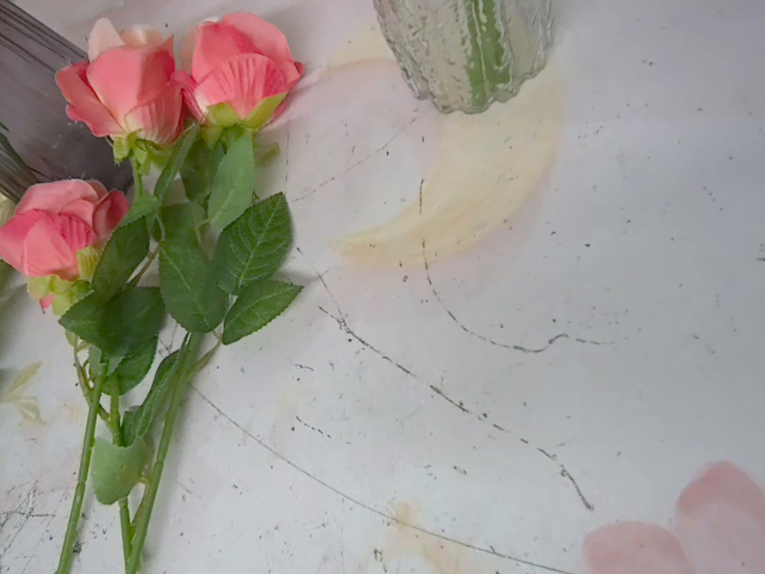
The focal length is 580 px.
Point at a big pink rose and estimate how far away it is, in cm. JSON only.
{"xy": [244, 70], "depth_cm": 32.2}
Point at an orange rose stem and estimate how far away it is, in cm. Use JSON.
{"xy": [95, 398], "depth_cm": 32.4}
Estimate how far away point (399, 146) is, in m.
0.314
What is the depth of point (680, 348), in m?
0.234
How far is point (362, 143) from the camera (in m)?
0.324
